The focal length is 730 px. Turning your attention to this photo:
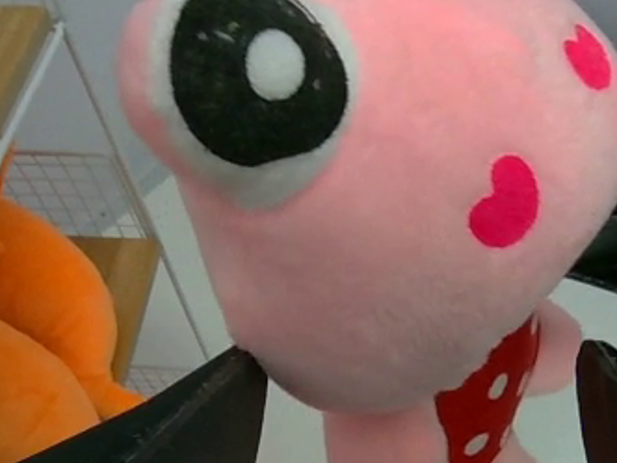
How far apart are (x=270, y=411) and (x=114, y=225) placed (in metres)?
0.265

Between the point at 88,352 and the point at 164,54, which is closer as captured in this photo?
the point at 164,54

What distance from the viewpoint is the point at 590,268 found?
19.1 cm

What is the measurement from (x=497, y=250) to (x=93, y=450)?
2.74 inches

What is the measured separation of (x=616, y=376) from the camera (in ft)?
0.369

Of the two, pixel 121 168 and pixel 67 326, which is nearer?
pixel 67 326

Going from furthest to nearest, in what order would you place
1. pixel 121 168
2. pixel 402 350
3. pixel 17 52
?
1. pixel 121 168
2. pixel 17 52
3. pixel 402 350

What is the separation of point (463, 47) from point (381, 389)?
6.4 centimetres

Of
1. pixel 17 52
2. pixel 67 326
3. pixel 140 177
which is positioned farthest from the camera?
pixel 140 177

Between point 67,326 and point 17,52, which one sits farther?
point 67,326

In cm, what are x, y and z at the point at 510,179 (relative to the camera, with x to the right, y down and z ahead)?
(3.4, -0.9, 12.1)

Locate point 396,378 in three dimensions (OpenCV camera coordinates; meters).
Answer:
(0.016, 0.027, 0.133)

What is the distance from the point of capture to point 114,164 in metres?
0.407

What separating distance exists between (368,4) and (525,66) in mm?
29

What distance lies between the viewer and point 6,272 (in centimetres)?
36.6

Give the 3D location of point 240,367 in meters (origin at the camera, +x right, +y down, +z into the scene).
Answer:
(-0.012, 0.025, 0.134)

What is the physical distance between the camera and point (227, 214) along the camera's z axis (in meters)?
0.123

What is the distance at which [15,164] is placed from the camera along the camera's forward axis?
416mm

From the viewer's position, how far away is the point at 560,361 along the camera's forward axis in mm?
234

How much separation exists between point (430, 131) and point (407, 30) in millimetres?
18

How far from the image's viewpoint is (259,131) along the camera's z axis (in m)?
0.109

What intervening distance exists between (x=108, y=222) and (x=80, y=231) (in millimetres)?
20

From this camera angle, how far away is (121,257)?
1.452ft
